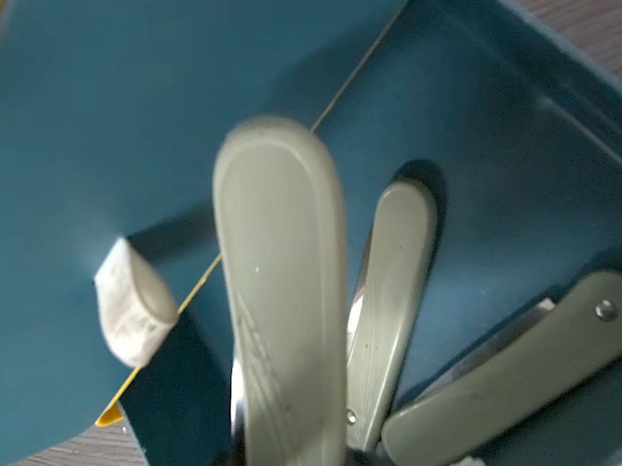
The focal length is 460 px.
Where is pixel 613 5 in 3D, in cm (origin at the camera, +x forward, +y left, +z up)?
(14.3, -9.5, 6.7)

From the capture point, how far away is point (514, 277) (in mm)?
156

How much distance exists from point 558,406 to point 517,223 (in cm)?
5.4

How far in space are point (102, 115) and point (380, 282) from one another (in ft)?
0.38

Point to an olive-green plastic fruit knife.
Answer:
(281, 296)

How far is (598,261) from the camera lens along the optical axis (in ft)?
0.47

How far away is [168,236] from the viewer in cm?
10.6

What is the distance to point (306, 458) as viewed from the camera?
0.08 m

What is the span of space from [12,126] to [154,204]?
33 millimetres

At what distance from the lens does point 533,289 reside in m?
0.15

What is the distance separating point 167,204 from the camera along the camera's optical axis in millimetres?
98

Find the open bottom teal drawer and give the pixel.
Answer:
(589,98)

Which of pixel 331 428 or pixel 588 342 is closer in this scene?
pixel 331 428

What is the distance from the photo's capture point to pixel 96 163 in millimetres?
80

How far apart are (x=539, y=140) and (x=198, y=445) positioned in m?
0.17

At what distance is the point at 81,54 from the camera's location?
0.07 metres

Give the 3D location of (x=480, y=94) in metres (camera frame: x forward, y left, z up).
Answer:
(0.159, -0.059, 0.045)

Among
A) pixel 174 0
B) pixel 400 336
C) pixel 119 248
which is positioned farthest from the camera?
pixel 400 336

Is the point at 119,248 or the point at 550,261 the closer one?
the point at 119,248
